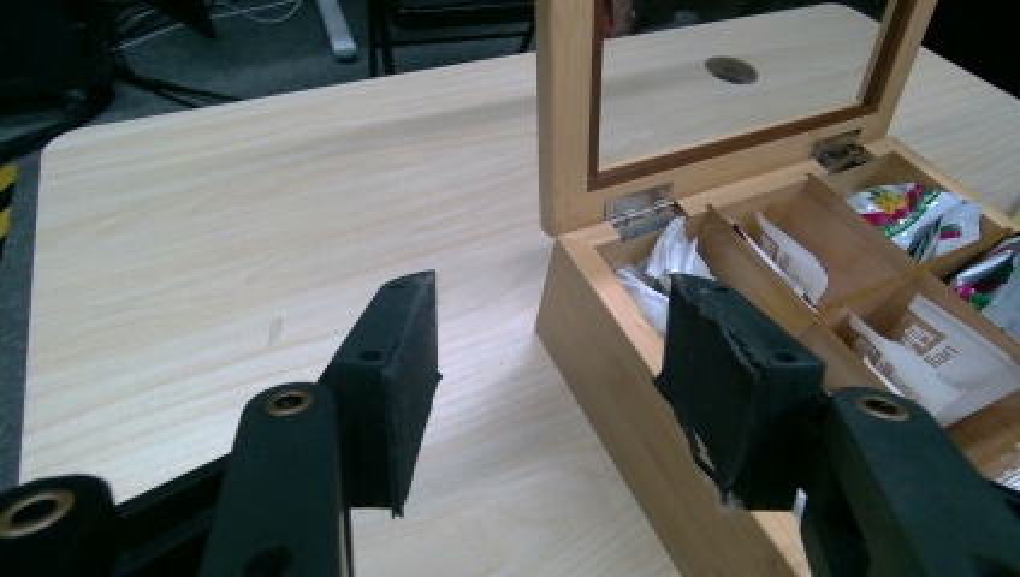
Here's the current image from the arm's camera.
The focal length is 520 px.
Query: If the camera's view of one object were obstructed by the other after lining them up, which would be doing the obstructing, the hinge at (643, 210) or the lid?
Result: the hinge
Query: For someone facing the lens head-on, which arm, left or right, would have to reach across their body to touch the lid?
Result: right
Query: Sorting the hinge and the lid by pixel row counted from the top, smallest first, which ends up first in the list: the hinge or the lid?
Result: the lid
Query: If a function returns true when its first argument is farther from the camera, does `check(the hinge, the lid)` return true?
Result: no
